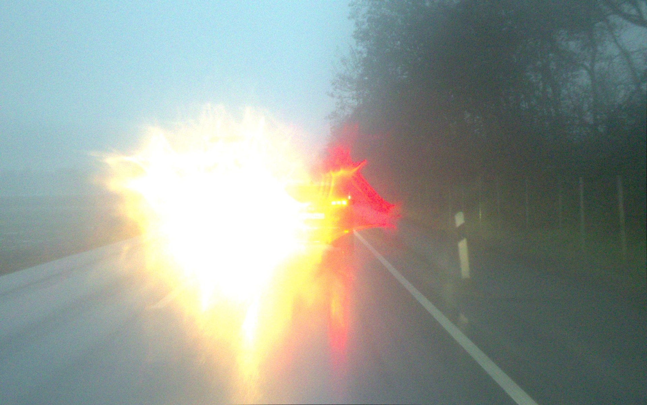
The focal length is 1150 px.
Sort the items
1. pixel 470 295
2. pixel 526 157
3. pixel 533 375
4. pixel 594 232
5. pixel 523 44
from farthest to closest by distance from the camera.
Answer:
pixel 526 157 → pixel 523 44 → pixel 594 232 → pixel 470 295 → pixel 533 375

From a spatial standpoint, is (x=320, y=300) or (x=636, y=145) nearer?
(x=320, y=300)

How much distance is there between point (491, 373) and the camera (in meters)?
9.40

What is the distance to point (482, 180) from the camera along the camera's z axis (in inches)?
1882

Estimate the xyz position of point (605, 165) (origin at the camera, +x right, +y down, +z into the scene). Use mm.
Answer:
(6708, -765, 27318)

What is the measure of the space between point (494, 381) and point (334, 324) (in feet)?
44.8

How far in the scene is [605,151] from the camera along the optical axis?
3109cm

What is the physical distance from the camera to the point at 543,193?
35.1 meters

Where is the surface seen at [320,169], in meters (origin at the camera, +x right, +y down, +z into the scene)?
(-0.01, -0.56, 22.65)

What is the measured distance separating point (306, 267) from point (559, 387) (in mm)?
14489

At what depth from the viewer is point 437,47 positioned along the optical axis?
39.1 metres

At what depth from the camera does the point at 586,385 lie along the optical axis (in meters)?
9.15

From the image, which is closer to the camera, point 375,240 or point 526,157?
point 375,240

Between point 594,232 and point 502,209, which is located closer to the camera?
point 594,232

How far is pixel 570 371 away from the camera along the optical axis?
971 cm

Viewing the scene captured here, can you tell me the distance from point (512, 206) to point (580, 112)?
11.6 metres

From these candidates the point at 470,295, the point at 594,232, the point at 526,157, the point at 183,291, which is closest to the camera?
the point at 183,291

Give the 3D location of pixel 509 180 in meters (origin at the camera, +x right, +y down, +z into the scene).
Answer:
(7.08, -0.69, 43.36)

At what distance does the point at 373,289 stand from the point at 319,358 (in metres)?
1.71

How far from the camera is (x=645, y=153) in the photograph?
2728 cm

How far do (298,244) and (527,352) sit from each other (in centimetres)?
1244

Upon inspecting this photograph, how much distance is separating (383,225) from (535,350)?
11.9 metres

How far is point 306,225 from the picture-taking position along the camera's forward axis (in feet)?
74.4
